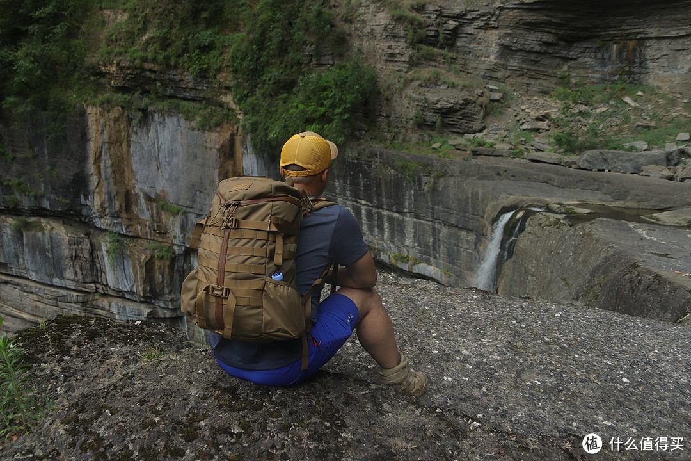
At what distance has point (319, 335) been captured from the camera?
2.23 m

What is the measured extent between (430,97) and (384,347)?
10.6m

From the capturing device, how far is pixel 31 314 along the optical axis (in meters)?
15.6

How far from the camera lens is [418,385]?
8.73ft

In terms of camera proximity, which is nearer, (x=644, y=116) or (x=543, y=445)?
(x=543, y=445)

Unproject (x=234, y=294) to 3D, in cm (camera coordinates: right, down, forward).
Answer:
(-45, 26, 192)

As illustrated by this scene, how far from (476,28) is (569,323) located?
35.4 ft

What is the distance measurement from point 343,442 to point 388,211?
9.04m

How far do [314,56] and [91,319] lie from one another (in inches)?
450

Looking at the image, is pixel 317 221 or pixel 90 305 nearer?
pixel 317 221

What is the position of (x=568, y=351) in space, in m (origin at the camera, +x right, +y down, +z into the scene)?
(1.67, 0.91, 3.52)

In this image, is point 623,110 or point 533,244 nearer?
point 533,244

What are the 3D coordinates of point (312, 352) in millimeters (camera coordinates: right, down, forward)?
(-156, 578, 2225)

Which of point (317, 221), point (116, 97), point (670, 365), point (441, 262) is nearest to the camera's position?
point (317, 221)

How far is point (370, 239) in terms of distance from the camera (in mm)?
11406

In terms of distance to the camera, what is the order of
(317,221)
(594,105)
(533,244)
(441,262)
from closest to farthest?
(317,221)
(533,244)
(441,262)
(594,105)

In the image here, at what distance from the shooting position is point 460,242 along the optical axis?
9.59m

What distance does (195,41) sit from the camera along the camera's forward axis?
14.2m

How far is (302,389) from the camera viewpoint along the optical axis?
2383 mm

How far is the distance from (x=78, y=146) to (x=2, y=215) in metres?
3.74

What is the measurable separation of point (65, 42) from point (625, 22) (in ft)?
54.2

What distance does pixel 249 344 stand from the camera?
214cm

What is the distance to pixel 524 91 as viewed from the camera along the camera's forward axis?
41.4 feet
